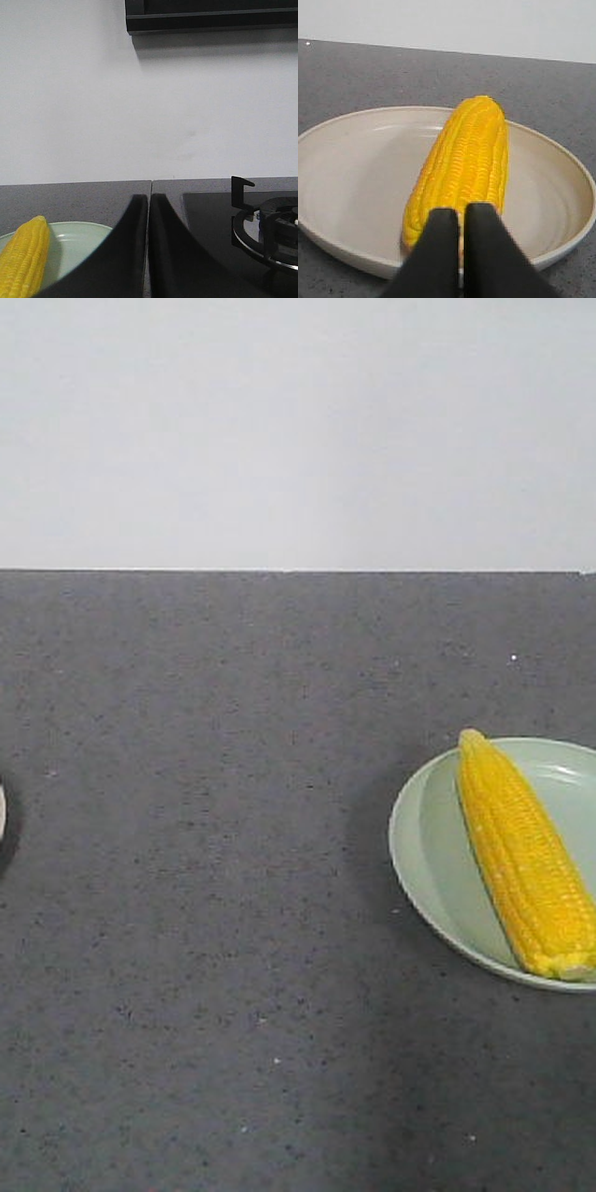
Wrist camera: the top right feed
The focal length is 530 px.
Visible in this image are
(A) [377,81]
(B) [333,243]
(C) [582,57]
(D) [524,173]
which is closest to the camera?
(B) [333,243]

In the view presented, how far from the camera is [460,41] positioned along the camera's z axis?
68.8 cm

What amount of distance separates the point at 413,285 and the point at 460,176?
0.23 meters

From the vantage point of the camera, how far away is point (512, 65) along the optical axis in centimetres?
63.4

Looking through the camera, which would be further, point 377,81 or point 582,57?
point 582,57

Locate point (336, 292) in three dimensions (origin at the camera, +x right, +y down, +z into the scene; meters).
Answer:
(-0.056, 0.073, 0.277)

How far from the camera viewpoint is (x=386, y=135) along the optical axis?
407mm

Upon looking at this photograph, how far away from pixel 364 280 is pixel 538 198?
13.4 cm

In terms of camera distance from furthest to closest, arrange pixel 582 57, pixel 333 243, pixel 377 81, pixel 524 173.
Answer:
pixel 582 57 > pixel 377 81 > pixel 524 173 > pixel 333 243

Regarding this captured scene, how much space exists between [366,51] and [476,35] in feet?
0.49

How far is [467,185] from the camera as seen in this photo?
30.6 cm

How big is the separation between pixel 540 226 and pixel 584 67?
1.189ft

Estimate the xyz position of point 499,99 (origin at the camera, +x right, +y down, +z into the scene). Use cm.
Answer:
(5.6, -5.2, 55.1)

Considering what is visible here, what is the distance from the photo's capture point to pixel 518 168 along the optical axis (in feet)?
1.26

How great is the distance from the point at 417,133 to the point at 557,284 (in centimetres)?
16.9

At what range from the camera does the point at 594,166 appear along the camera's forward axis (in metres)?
0.43

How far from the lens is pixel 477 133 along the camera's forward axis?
353 mm

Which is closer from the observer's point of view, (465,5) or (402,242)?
(402,242)

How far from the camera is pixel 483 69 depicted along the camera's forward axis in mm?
615

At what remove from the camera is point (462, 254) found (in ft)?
0.38

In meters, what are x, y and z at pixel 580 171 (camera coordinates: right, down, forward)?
(0.092, 0.015, 0.362)

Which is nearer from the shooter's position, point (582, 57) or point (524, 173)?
point (524, 173)

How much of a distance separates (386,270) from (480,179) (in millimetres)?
83
